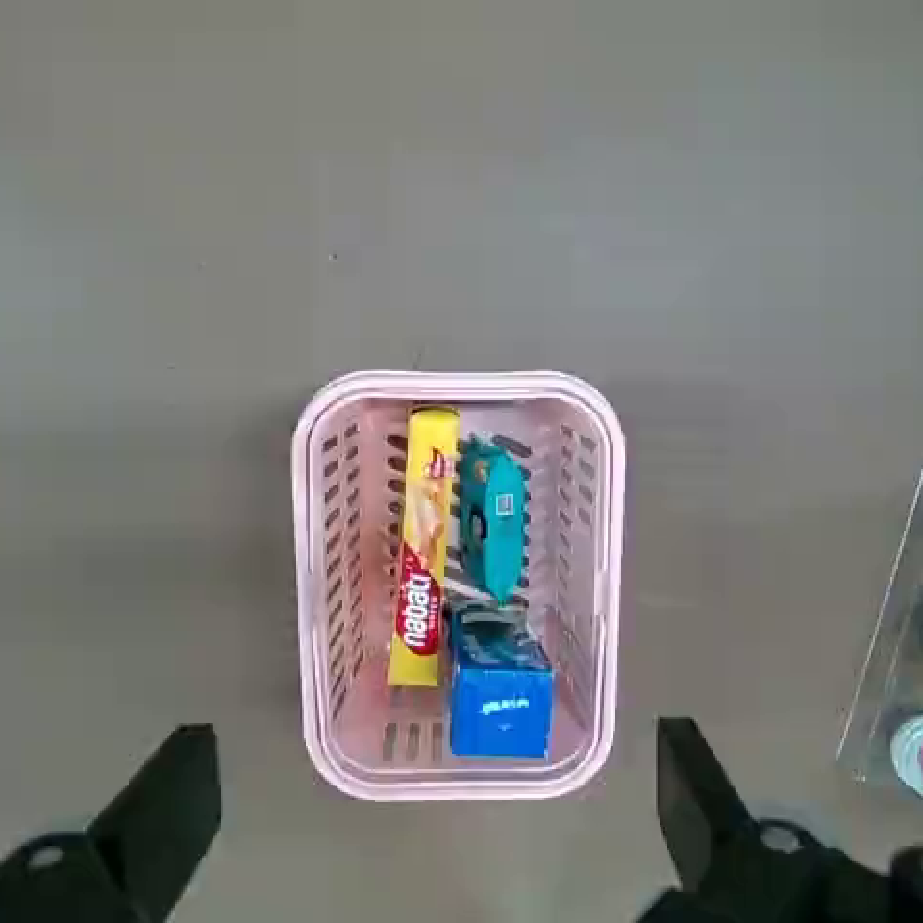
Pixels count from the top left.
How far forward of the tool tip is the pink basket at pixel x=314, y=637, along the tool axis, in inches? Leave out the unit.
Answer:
11.7
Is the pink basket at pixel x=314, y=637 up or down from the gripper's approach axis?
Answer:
down
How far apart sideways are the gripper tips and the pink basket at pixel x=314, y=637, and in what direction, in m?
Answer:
left: 0.099
